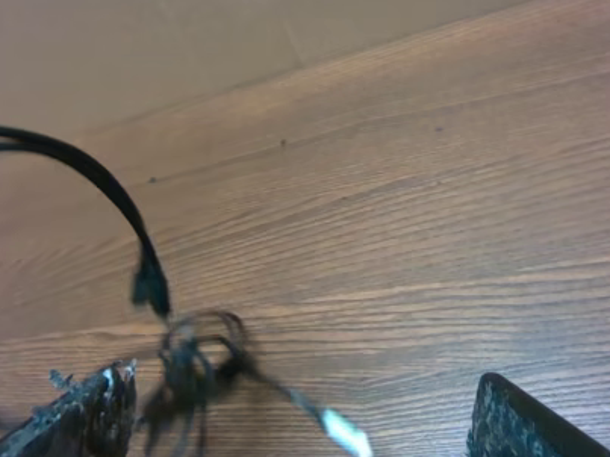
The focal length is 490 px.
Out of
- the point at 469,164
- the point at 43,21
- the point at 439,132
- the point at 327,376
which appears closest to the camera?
the point at 327,376

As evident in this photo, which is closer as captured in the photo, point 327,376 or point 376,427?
point 376,427

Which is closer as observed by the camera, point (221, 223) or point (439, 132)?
point (439, 132)

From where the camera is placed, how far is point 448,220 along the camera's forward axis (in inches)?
16.58

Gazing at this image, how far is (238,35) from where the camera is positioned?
64.7 cm

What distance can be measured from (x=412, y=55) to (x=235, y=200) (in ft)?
0.923

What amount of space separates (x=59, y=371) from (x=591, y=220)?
0.489 m

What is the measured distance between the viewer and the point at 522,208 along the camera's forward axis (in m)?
0.401

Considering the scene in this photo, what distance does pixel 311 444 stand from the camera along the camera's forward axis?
345 mm

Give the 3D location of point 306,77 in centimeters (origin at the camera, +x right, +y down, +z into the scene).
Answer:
(0.2, -20.1, 65.1)

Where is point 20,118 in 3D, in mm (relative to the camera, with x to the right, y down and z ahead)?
(-456, -176, 783)

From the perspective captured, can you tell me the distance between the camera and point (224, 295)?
460 mm

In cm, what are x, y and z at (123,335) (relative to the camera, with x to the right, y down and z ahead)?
(-17.4, 10.2, 47.6)

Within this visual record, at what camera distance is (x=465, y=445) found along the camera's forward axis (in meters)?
0.309

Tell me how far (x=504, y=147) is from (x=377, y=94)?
176 millimetres

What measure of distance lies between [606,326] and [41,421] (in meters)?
0.346

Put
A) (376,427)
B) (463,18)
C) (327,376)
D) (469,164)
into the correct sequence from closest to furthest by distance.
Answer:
(376,427)
(327,376)
(469,164)
(463,18)

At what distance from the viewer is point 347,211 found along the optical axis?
47.1 centimetres

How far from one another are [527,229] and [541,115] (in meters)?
0.136

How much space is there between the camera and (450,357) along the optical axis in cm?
34.7

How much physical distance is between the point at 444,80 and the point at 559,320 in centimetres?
30.7

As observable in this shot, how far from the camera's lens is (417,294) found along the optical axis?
388 millimetres

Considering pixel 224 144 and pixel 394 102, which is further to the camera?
pixel 224 144
